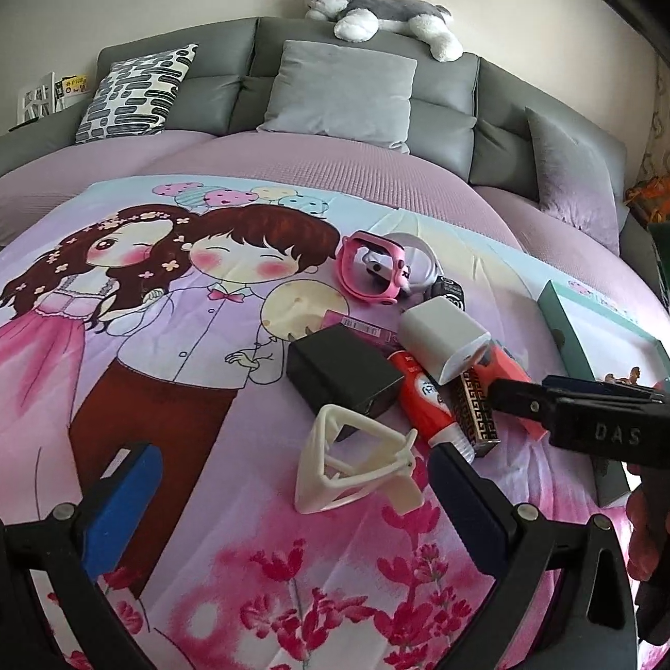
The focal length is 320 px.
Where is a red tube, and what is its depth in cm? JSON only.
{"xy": [423, 399], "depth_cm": 15.6}
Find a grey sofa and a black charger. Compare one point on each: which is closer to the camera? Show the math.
Grey sofa: pixel (443, 110), depth ≈ 69.3 cm
Black charger: pixel (339, 369), depth ≈ 15.3 cm
Comparison: 15.3 < 69.3
Closer to the camera: black charger
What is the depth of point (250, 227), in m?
0.28
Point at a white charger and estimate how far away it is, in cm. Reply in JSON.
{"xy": [442, 335], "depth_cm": 16.1}
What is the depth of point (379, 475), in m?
0.10
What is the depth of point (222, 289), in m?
0.22
